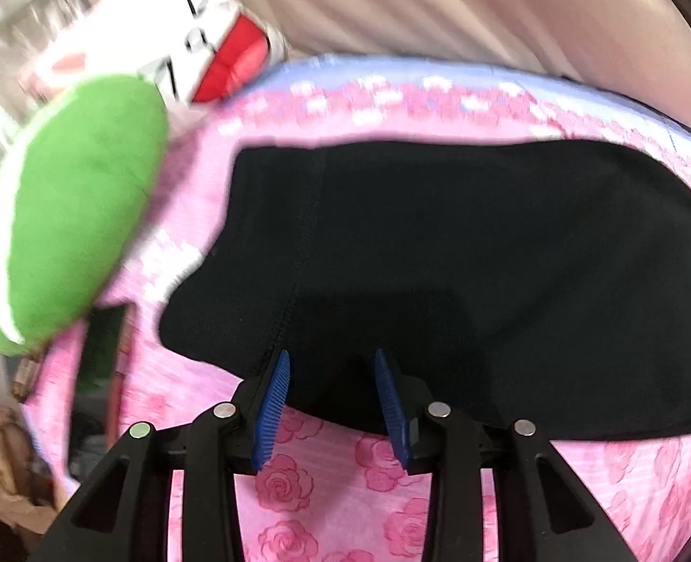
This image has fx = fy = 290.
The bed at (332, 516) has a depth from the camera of 10 cm.
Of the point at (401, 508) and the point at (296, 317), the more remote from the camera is the point at (296, 317).
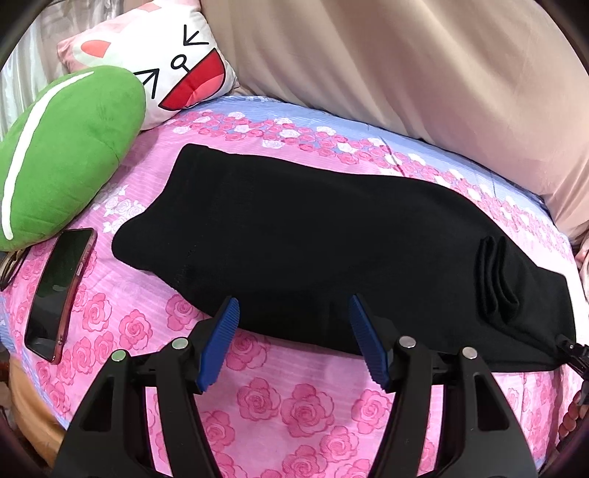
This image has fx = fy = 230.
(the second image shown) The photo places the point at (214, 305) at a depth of 16 cm.
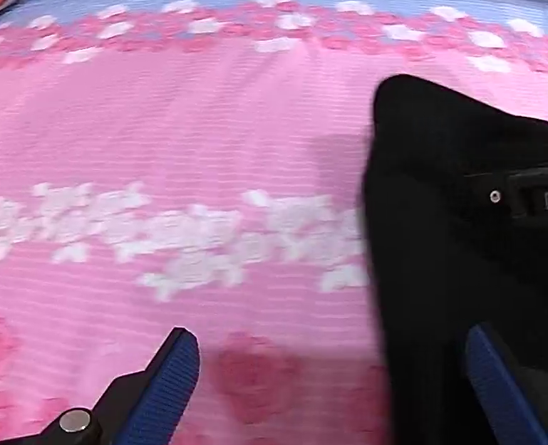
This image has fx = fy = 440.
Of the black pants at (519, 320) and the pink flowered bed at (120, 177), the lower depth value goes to the black pants.
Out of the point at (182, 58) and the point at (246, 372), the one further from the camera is the point at (182, 58).
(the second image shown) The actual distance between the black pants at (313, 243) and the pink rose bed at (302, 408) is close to 14 cm.
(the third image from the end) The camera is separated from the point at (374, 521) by 10 cm.
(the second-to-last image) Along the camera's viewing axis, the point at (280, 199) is 22 cm out.
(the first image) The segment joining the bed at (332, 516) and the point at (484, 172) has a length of 22 cm.
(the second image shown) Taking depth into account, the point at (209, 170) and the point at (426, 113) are 43 cm apart.
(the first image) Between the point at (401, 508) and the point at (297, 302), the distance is 12 cm.
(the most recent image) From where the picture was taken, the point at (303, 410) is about 17 cm away.
